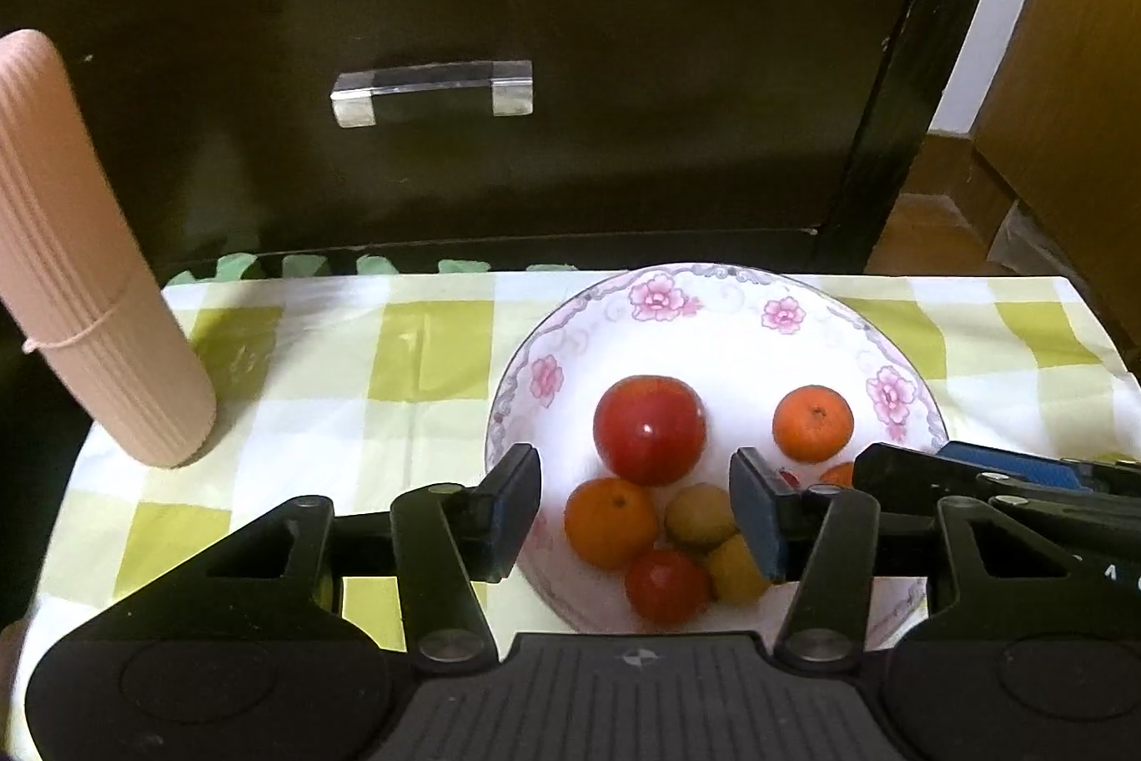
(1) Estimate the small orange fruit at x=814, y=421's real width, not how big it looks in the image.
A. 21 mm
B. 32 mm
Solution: B.
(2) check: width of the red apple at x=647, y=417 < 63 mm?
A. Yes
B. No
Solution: A.
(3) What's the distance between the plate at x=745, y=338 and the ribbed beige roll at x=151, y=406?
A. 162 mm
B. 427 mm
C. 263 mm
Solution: C.
